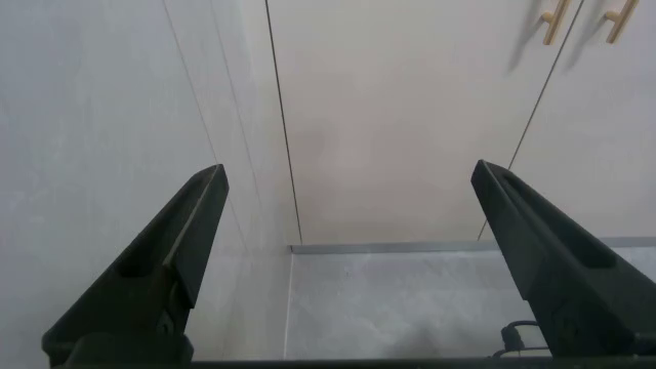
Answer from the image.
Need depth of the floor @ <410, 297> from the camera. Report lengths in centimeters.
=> It's roughly 75.3 centimeters from the lens.
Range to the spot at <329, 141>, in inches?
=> The depth is 21.6 inches.
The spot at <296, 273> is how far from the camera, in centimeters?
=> Maybe 78.9 centimeters.
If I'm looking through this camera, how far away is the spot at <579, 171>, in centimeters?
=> It's roughly 62.2 centimeters from the lens.
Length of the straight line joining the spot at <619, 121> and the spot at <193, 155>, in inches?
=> It's about 25.9 inches.
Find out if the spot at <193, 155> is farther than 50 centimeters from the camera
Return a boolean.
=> false
